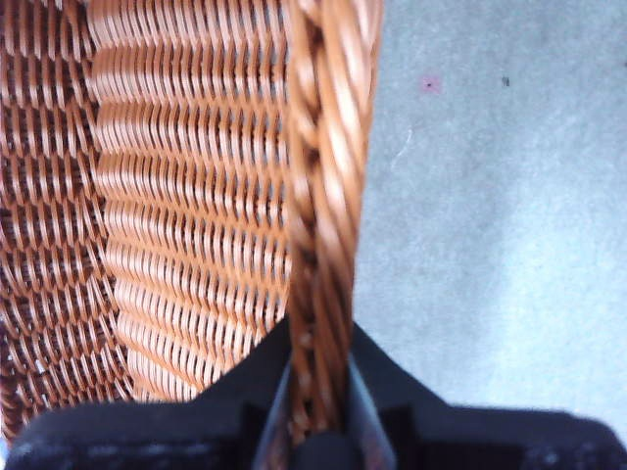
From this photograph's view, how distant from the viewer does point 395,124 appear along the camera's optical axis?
0.816 feet

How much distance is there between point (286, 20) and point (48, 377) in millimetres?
204

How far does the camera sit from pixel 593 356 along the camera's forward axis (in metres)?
0.230

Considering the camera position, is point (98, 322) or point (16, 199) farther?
point (98, 322)

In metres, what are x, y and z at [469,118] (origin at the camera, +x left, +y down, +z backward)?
(-0.079, -0.061, -0.235)

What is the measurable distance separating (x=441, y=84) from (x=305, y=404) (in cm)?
19.4

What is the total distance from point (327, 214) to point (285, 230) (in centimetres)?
7.3

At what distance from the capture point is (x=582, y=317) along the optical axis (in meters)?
0.229

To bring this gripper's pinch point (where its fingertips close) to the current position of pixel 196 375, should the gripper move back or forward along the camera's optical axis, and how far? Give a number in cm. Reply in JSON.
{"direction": "forward", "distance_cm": 6.2}

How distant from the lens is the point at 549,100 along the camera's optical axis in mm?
222

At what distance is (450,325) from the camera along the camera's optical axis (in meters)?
0.252

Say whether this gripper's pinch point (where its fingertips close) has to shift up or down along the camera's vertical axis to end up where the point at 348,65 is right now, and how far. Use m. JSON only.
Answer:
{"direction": "up", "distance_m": 0.057}

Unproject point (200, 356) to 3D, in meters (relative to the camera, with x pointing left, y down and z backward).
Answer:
(0.053, 0.054, -0.194)

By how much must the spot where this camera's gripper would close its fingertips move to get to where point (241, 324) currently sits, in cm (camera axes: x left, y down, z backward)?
(3.2, 1.1, -4.5)

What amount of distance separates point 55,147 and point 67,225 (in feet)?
0.127

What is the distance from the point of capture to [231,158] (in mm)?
170

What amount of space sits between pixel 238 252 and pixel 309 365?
0.086 m

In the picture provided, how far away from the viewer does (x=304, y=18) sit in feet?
0.276

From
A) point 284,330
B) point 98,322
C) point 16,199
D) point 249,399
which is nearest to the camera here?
point 249,399

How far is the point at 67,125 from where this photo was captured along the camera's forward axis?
216 mm

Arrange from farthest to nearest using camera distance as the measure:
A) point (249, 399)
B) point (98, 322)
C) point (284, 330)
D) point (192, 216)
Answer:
point (98, 322)
point (192, 216)
point (284, 330)
point (249, 399)

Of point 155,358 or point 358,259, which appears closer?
point 155,358

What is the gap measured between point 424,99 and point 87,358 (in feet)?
0.742

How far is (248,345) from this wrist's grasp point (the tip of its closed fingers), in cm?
5.5

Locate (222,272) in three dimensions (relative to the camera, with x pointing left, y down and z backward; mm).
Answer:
(40, 16, -181)

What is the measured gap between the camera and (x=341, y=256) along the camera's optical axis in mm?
90

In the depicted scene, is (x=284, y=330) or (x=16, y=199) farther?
(x=16, y=199)
